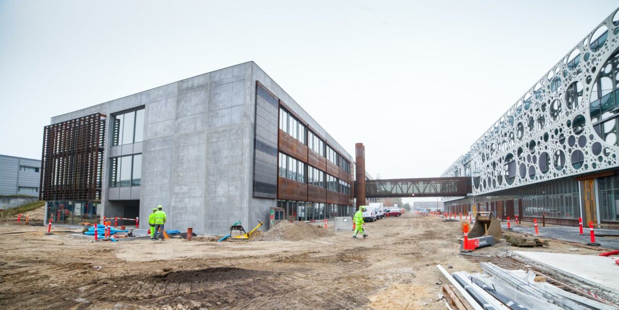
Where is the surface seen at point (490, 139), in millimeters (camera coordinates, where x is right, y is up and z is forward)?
(25652, 2232, 47688)

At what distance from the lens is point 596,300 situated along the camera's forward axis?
5.54 metres

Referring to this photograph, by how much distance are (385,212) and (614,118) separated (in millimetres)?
47257

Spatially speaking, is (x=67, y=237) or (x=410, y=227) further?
(x=410, y=227)

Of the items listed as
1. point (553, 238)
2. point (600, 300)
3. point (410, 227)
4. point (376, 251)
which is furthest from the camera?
point (410, 227)

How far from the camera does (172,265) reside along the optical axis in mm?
9195

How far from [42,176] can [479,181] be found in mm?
60672

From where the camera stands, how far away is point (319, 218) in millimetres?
39594

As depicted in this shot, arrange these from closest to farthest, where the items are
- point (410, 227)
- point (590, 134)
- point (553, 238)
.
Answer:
point (553, 238), point (590, 134), point (410, 227)

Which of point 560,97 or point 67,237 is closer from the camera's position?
point 67,237

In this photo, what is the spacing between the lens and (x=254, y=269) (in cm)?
899

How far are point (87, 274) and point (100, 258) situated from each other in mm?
2785

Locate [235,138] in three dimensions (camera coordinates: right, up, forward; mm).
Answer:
(-4945, 1085, 22453)

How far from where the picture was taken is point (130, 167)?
28.0m

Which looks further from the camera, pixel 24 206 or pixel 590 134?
pixel 24 206

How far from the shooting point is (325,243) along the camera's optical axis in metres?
16.1

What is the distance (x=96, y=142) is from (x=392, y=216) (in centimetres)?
5508

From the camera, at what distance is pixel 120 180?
28469mm

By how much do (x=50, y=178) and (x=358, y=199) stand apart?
146ft

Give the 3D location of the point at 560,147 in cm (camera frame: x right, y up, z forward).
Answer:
(2053, 61, 2744)

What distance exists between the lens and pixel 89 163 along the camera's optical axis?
2989 centimetres

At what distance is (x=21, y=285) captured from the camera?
689 centimetres

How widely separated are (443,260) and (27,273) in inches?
453
